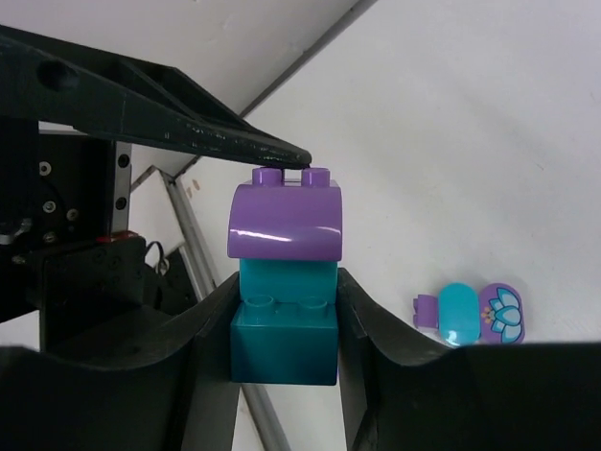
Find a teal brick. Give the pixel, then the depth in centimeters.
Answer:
(284, 336), 11.1 centimeters

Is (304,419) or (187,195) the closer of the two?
(304,419)

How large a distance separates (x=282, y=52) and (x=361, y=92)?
23.2 cm

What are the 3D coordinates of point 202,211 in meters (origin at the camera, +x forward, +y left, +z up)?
(0.656, 0.169, 0.024)

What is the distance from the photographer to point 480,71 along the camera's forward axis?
1.607 feet

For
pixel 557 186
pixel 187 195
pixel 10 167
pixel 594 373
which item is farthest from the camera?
pixel 187 195

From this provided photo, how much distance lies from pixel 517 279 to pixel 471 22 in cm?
36.4

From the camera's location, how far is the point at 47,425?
0.038 m

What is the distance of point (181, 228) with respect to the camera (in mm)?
657

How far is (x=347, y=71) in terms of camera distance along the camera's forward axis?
1.977 ft

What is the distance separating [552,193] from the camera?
0.400 meters

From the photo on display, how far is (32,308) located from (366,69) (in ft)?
1.813

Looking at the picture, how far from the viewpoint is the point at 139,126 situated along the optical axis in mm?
120

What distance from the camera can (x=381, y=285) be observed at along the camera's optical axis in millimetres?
458

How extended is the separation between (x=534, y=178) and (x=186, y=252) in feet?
1.659

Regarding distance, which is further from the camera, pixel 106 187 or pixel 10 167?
pixel 106 187

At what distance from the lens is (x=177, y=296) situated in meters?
0.570

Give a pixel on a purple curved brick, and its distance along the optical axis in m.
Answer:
[287, 221], 0.108 m

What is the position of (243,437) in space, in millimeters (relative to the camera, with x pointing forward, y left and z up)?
(477, 72, -269)
